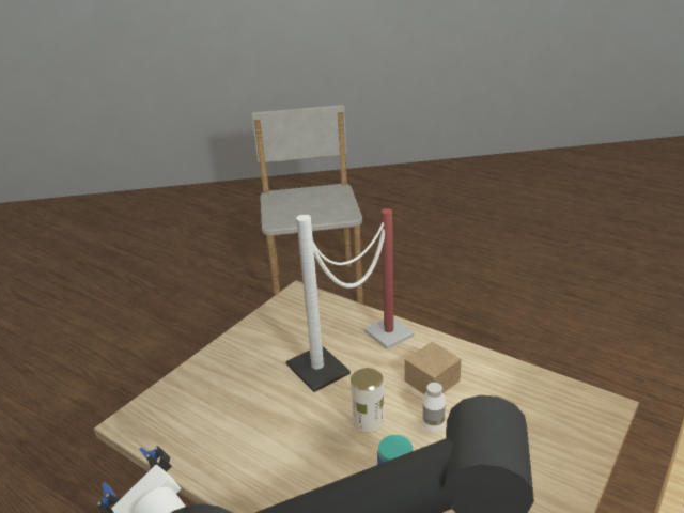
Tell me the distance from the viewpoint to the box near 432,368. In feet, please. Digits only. 4.3
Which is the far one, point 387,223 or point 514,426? point 387,223
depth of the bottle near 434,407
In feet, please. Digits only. 4.0
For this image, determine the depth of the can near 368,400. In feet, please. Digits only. 3.9
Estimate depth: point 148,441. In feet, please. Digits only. 4.1
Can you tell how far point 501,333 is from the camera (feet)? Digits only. 8.7
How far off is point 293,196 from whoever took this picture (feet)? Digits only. 9.5
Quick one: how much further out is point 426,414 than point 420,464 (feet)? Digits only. 1.6
